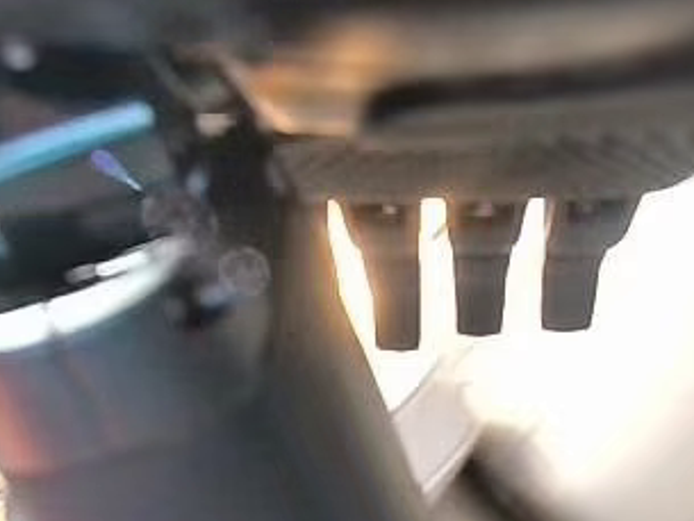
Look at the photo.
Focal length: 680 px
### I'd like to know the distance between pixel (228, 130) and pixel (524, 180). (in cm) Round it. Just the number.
3

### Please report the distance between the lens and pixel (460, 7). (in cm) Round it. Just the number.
5

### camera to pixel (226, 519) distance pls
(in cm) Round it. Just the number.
7

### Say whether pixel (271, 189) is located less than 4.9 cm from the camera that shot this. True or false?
false

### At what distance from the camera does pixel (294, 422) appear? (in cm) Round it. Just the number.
7

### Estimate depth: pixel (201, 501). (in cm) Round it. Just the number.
7

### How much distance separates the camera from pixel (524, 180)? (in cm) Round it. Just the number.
7

